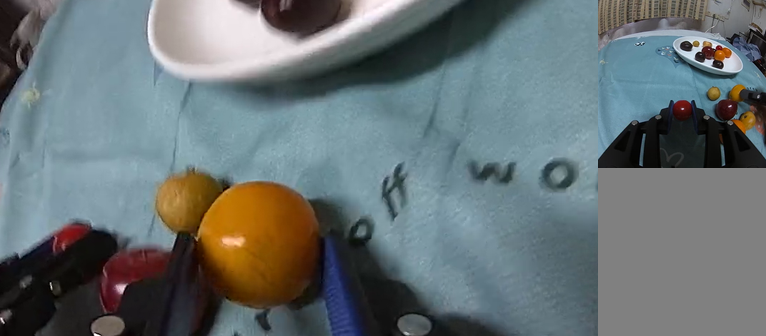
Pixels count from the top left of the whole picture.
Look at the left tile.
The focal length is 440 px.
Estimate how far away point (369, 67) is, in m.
0.16
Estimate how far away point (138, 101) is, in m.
0.27
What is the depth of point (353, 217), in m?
0.13
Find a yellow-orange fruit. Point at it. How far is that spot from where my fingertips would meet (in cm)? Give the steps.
Where the fingertips would meet: pixel (267, 253), depth ≈ 12.9 cm
Yellow-orange fruit: pixel (259, 243), depth ≈ 11.3 cm
Ahead = object depth - fingertip depth = 11.3 - 12.9 = -1.6 cm
Right of the fingertips ≈ -0.2 cm
Down from the fingertips ≈ -0.7 cm
Straight-line distance = √(ahead² + right² + down²) = √((-1.6)² + (-0.2)² + (-0.7)²) = 1.8 cm
